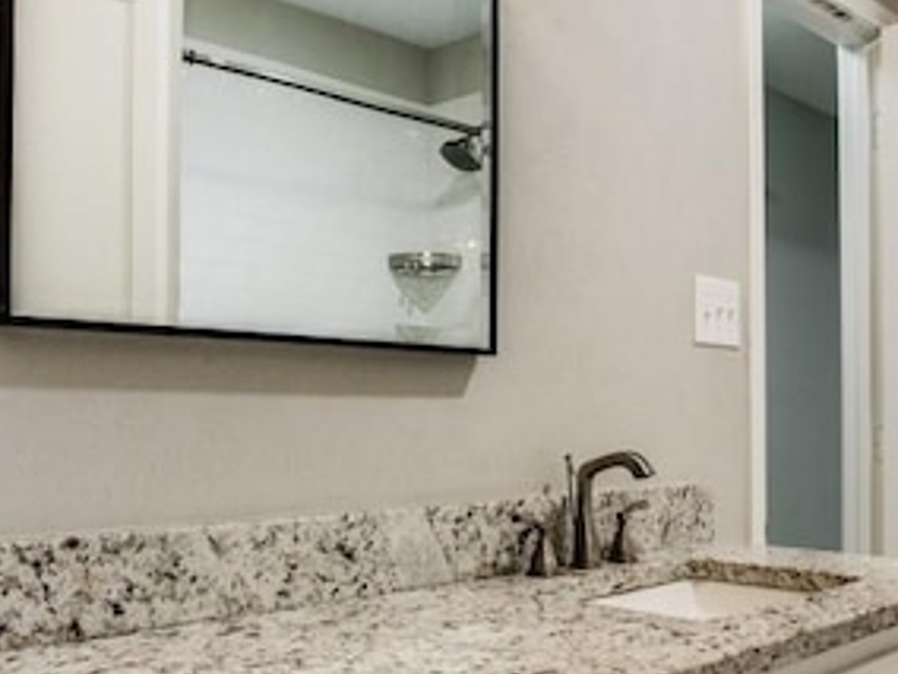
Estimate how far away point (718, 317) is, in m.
1.826
